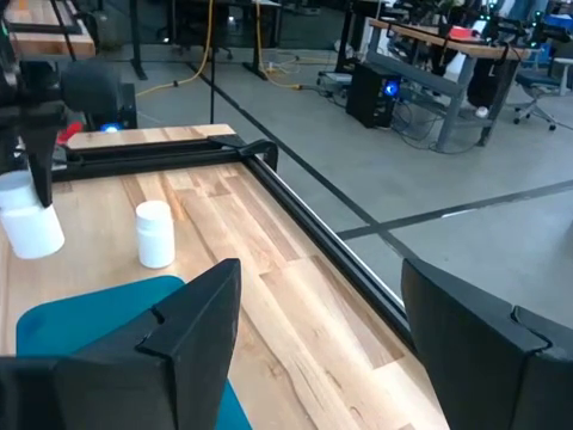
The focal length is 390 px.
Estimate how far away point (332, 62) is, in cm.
551.8
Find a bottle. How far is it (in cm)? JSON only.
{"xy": [31, 225], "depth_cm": 32.7}
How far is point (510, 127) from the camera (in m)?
4.281
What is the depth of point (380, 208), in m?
2.412
